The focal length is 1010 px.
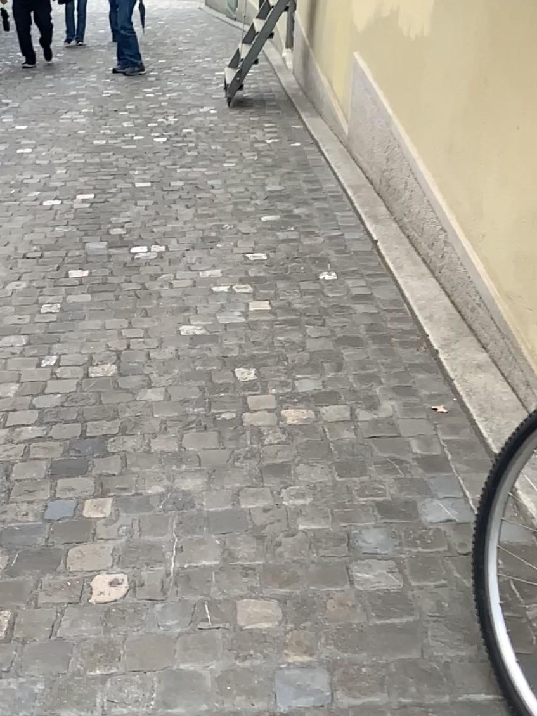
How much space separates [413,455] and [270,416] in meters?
0.44

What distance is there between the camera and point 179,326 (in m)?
3.60

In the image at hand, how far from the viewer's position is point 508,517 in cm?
239

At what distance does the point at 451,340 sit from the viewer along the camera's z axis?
335 centimetres

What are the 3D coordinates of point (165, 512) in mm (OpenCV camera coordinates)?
(-251, 375, 2474)

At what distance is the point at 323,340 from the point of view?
3481mm

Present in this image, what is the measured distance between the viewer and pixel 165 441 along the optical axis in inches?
110

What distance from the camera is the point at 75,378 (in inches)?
126

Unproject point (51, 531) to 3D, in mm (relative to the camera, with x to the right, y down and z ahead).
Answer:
(-516, 411, 2407)

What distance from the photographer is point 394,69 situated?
478 centimetres

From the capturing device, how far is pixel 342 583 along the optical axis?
87.1 inches

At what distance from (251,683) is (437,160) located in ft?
8.40

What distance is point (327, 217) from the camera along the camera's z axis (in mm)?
4962

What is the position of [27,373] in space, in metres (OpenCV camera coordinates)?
(-0.77, 0.05, 3.23)
